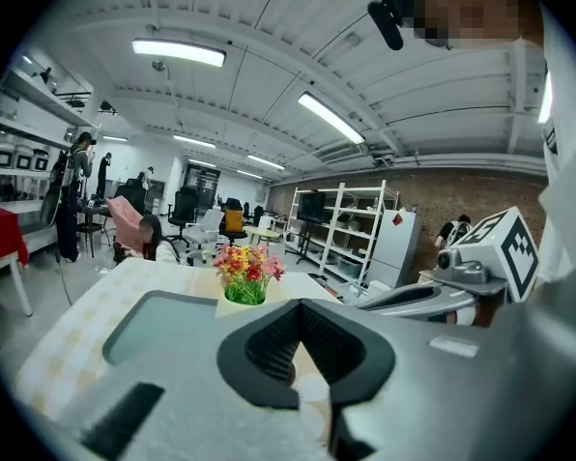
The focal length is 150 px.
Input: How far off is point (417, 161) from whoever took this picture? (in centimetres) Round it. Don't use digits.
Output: one hundred fifty-six centimetres
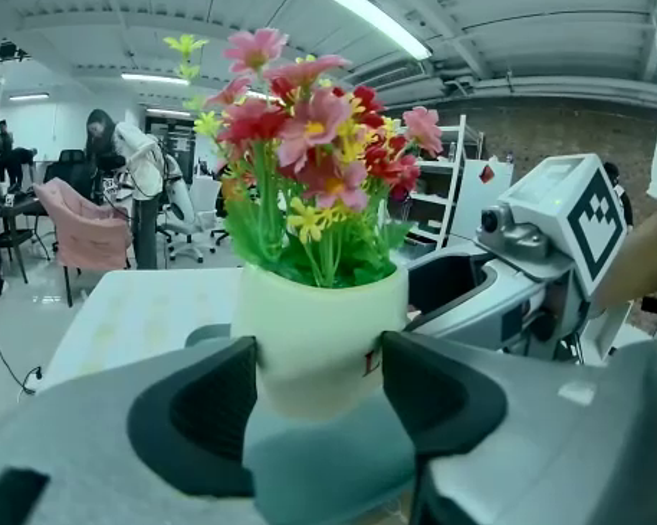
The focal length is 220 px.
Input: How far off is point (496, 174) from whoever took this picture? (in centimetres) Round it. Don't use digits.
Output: one hundred fifty-four centimetres
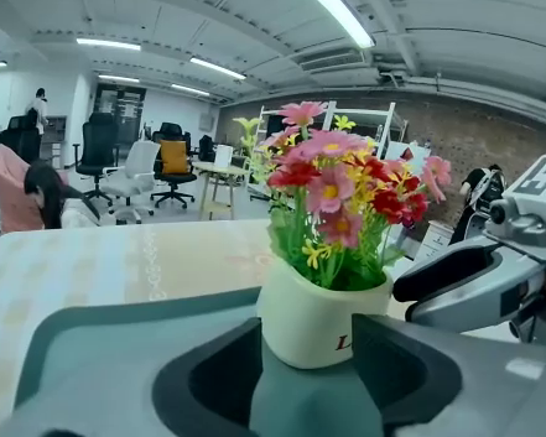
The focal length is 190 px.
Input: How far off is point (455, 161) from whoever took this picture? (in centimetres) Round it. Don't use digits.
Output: one hundred fifty centimetres
